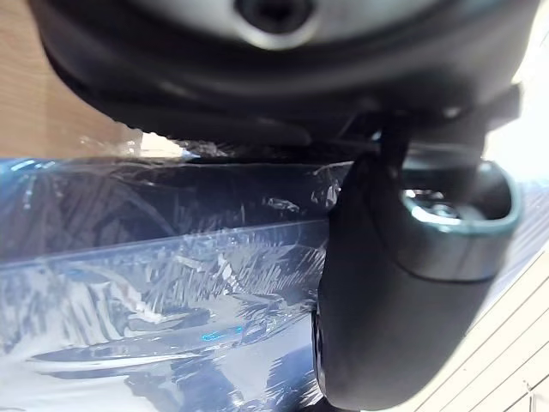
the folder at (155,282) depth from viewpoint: 0.077 m.
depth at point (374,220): 0.062 m.
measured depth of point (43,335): 0.076 m.
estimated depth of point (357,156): 0.070 m.
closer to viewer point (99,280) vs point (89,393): Point (99,280).
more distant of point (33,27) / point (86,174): Point (33,27).
